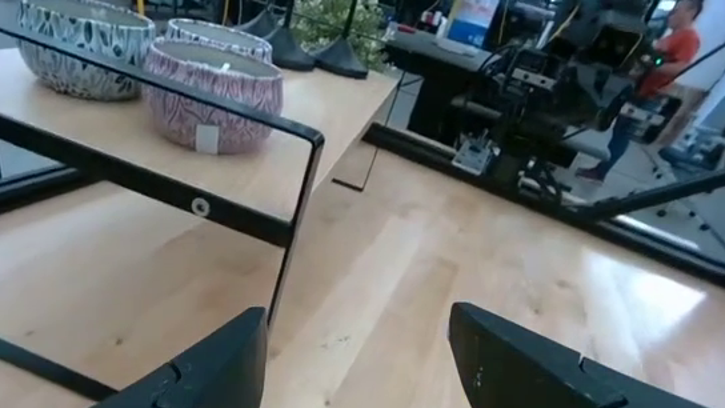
**Question:** How far is the black candle stick holder near (336, 59) from the end of the gripper fingers (mm)?
**Answer:** About 375 mm

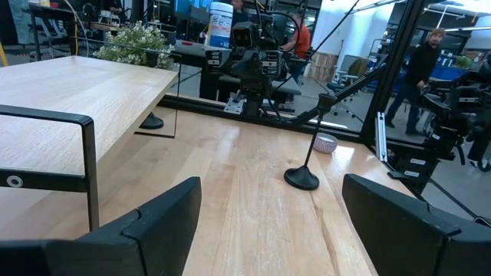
**Question:** How far is the black frame rail near (21, 179) from the end of the gripper fingers (mm)?
**Answer:** About 137 mm

